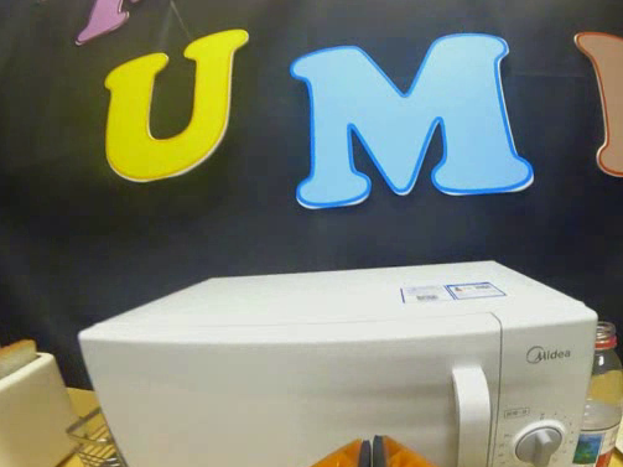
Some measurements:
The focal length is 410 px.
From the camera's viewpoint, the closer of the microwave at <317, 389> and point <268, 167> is the microwave at <317, 389>.
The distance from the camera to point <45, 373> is 17.2 inches.
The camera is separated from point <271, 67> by 24.6 inches.
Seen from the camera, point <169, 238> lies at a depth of 25.9 inches.
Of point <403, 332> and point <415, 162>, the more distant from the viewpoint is point <415, 162>.
